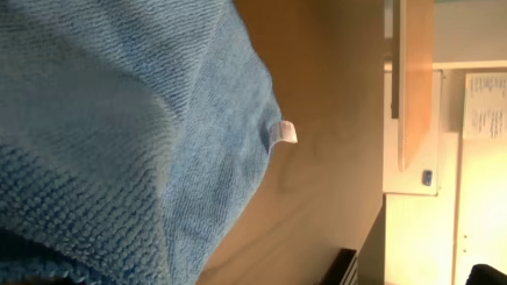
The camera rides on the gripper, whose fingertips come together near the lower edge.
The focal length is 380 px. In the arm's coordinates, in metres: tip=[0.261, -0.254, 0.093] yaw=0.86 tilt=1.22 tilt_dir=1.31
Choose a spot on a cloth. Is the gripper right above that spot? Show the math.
Cloth: at (23, 36)
Going straight down, the gripper lands at: (11, 236)
Offset right in the image ≈ 0.002 m
Offset up in the image ≈ 0.071 m
Image right, in the arm's axes = (cos(yaw), sin(yaw)) = (cos(0.86), sin(0.86)) = (0.652, 0.758)
Image up, in the arm's axes = (-sin(yaw), cos(yaw)) = (-0.758, 0.652)
Move = offset right × image right + offset up × image up = 0.002 × (0.652, 0.758) + 0.071 × (-0.758, 0.652) = (-0.053, 0.048) m
New position = tip + move = (0.261, -0.254) + (-0.053, 0.048) = (0.208, -0.206) m
Distance to move = √((-0.053)² + 0.048²) = 0.072 m
Lined up (within 0.02 m)? 0.072 ≥ 0.02, so no
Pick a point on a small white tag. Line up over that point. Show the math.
Small white tag: at (281, 133)
Going straight down, the gripper lands at: (11, 236)
Offset right in the image ≈ 0.213 m
Offset up in the image ≈ 0.039 m
Image right, in the arm's axes = (cos(yaw), sin(yaw)) = (cos(0.86), sin(0.86)) = (0.652, 0.758)
Image up, in the arm's axes = (-sin(yaw), cos(yaw)) = (-0.758, 0.652)
Move = offset right × image right + offset up × image up = 0.213 × (0.652, 0.758) + 0.039 × (-0.758, 0.652) = (0.109, 0.187) m
New position = tip + move = (0.261, -0.254) + (0.109, 0.187) = (0.370, -0.067) m
Distance to move = √(0.109² + 0.187²) = 0.216 m
Lined up to begin with (within 0.02 m)? 0.216 ≥ 0.02, so no
